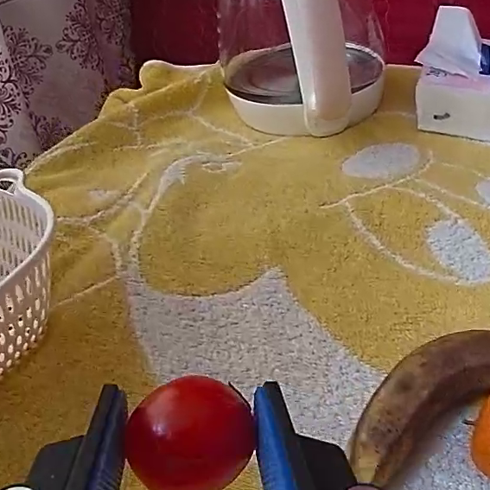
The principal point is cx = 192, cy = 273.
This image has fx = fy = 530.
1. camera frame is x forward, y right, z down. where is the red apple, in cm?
(10.8, 0.0, 3.7)
